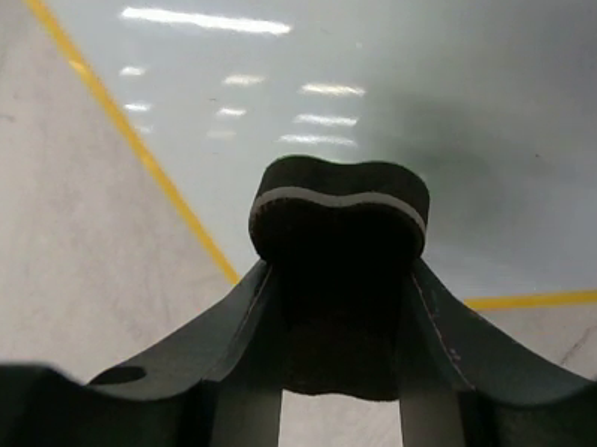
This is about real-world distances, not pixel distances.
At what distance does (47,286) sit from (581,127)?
1.041 feet

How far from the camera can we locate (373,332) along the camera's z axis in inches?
5.59

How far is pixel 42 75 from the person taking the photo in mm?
369

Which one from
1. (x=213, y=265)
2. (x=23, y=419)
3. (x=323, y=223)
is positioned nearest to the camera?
(x=23, y=419)

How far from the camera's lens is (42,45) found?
369mm

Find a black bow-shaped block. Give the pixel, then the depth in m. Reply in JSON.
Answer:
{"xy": [341, 222], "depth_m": 0.134}

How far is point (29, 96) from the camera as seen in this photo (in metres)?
0.376

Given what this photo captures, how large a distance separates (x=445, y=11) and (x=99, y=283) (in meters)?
0.259

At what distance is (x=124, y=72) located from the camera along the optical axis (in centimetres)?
21.2

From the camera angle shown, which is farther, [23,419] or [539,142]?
[539,142]

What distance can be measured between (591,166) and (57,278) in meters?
0.307

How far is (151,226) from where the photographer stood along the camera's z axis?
33.1 centimetres

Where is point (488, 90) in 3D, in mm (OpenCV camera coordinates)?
(61, -43, 183)

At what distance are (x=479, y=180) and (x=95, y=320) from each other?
0.246 m

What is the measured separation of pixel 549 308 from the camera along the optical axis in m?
0.231

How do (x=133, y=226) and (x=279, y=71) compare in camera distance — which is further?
(x=133, y=226)

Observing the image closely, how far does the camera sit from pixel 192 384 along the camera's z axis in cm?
6.9

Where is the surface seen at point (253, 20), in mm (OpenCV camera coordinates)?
(-14, -66, 186)
